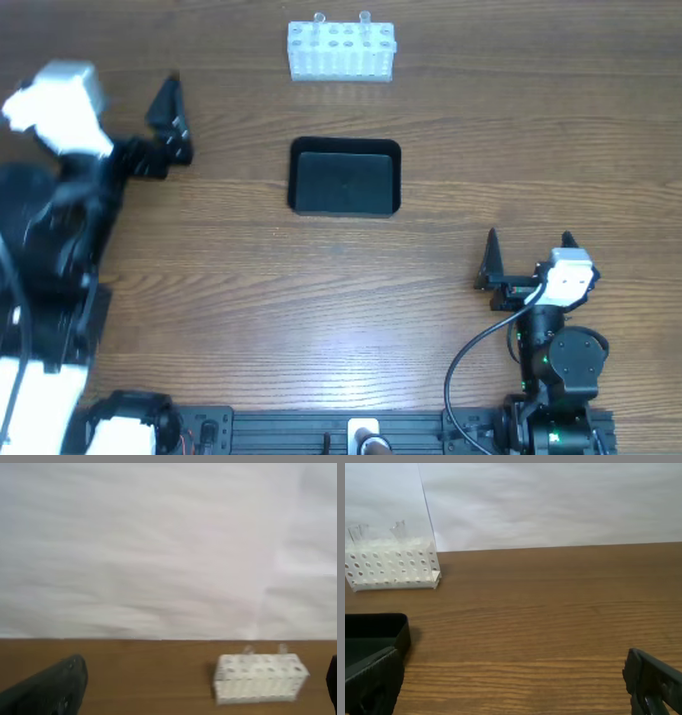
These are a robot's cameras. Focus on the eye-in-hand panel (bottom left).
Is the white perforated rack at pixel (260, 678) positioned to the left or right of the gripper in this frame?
right
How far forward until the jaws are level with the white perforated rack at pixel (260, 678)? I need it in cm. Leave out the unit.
29
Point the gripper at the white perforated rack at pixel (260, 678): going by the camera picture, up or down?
down
